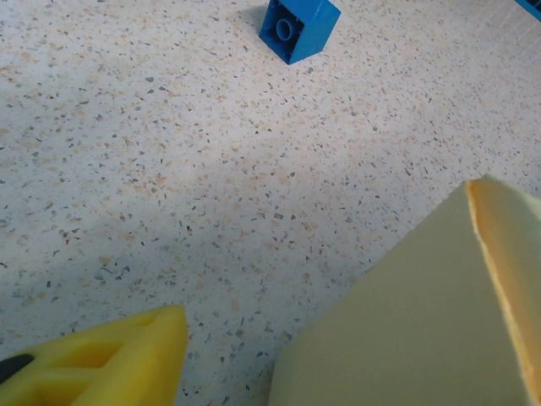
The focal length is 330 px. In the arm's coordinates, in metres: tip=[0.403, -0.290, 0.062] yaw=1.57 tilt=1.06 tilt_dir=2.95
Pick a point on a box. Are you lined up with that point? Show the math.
Box: at (423, 321)
Spot straight below the gripper: (238, 347)
Gap right in the image ≈ 0.017 m
Gap up in the image ≈ -0.006 m, ignoring height (the point only appears above the landing spot because of the viewpoint)
Image right, in the arm's axes = (cos(yaw), sin(yaw)) = (cos(1.57), sin(1.57)) = (0.001, 1.000)
Image up, in the arm's axes = (-sin(yaw), cos(yaw)) = (-1.000, 0.001)
Move = gap right × image right + gap up × image up = 0.017 × (0.001, 1.000) + (-0.006) × (-1.000, 0.001) = (0.006, 0.017) m
Target = tip + move = (0.403, -0.290) + (0.006, 0.017) = (0.409, -0.273) m
Length of the move = √(0.006² + 0.017²) = 0.018 m
Lined up (within 0.02 m)? 0.018 < 0.02, so yes
